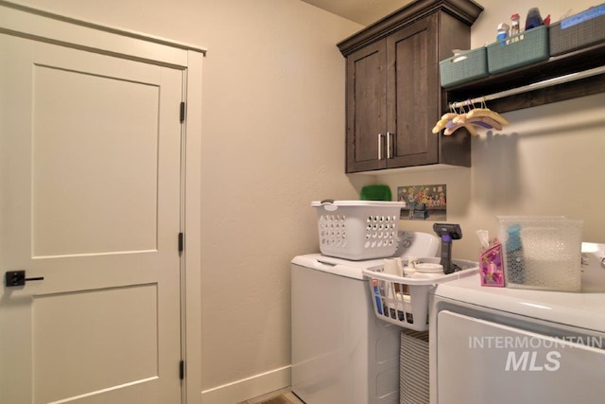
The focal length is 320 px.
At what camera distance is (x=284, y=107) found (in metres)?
2.25

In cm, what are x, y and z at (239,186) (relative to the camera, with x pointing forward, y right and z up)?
(206, -40, 10)

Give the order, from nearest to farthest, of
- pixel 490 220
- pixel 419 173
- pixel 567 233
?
pixel 567 233
pixel 490 220
pixel 419 173

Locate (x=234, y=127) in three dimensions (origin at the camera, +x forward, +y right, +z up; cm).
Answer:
(204, -43, 47)

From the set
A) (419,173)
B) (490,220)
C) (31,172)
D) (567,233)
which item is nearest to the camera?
(567,233)

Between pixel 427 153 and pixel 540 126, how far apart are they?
56 centimetres

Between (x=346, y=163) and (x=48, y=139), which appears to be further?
(x=346, y=163)

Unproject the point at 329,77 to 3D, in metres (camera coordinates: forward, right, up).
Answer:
(2.47, 0.21, 0.96)

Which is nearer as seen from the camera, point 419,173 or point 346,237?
point 346,237

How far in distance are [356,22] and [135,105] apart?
6.08ft

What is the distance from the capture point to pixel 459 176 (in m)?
2.06

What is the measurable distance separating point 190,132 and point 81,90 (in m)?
0.55

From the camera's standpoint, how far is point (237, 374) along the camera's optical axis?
2.04 metres

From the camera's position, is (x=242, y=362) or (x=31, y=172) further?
(x=242, y=362)

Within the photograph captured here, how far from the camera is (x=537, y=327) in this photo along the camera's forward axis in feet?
3.37

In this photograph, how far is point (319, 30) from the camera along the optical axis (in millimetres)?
2412

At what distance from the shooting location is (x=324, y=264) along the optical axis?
1885 mm

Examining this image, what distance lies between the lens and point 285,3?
2.25 m

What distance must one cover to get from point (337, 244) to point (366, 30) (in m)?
1.49

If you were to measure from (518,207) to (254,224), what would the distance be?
155 centimetres

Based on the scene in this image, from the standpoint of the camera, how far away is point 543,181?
1.69 metres

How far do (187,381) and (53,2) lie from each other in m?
2.08

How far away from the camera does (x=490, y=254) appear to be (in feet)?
4.17
